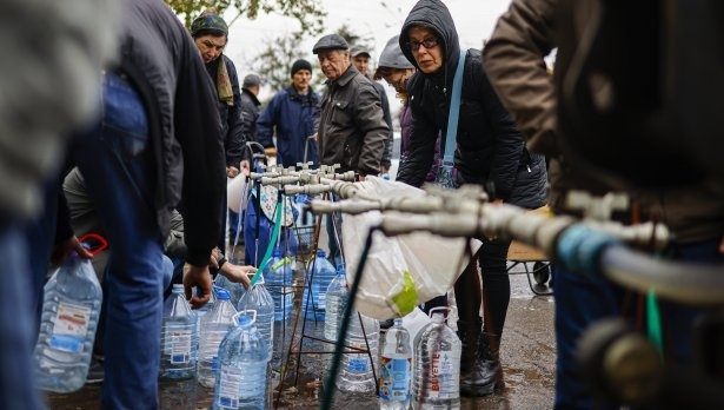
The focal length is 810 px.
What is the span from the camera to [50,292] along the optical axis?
2889 millimetres

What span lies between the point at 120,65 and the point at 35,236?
65cm

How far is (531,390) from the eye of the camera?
449 centimetres

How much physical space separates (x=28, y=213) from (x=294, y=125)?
30.4ft

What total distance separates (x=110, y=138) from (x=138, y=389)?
850 millimetres

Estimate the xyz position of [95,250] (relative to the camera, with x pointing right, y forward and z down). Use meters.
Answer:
(-1.17, 3.55, 0.20)

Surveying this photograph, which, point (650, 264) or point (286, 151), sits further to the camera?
point (286, 151)

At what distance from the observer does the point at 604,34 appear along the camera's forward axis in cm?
119

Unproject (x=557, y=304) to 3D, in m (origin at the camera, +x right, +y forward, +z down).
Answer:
(0.57, 2.34, 0.29)

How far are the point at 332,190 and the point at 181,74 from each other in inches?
32.3

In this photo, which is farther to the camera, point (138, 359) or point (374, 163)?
point (374, 163)

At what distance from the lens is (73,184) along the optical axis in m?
4.23

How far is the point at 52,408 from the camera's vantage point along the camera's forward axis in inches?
154

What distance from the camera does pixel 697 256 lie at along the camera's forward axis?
204 centimetres

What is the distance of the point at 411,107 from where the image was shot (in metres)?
4.88

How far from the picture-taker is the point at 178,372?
4.41 metres

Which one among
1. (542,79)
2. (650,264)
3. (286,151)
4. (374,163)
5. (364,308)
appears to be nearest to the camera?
(650,264)

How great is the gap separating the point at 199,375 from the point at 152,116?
2172 millimetres

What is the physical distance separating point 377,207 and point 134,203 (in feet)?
3.33

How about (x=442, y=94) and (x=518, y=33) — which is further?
(x=442, y=94)

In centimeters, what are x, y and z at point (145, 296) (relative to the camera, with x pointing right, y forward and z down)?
(-74, 276, 31)

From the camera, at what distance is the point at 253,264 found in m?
6.98

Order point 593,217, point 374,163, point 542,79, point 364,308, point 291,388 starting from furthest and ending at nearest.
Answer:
point 374,163
point 291,388
point 364,308
point 542,79
point 593,217
